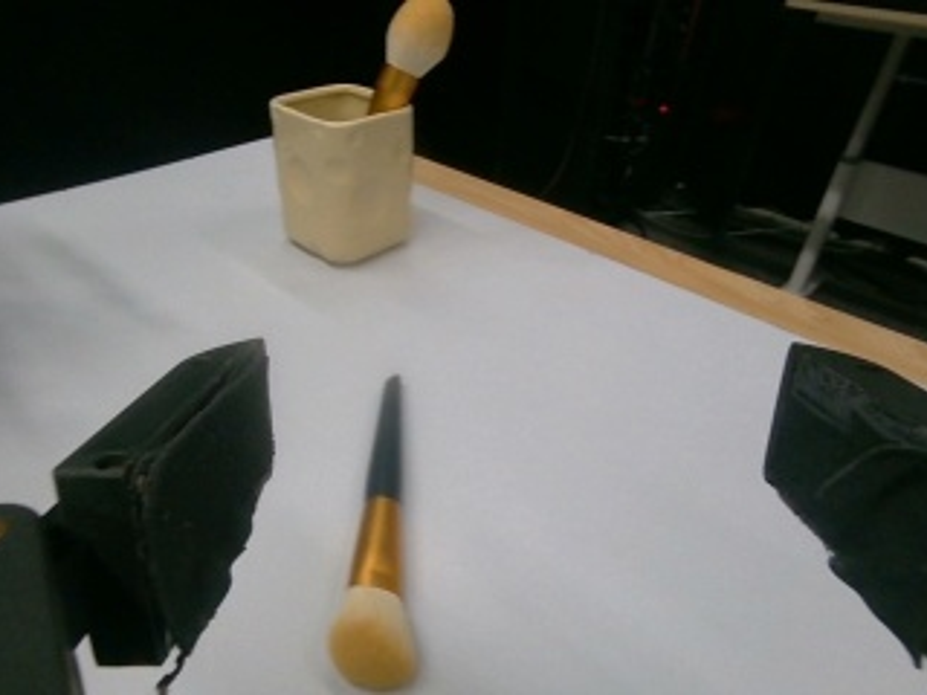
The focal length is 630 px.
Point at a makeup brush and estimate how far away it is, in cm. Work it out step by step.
Location: (412, 30)
Opposite edges: (386, 51), (437, 63)
Apparent size = sqrt((437 - 386)^2 + (63 - 51)^2) = 52 px
Actual size ≈ 3.5 cm
Distance = focal length * actual size / apparent size = 630 * 3.5 / 52 = 42.4 cm
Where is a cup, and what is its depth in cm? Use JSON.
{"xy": [343, 152], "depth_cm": 41.6}
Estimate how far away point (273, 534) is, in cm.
28.0
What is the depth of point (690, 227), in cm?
203.9
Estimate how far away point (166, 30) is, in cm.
112.2
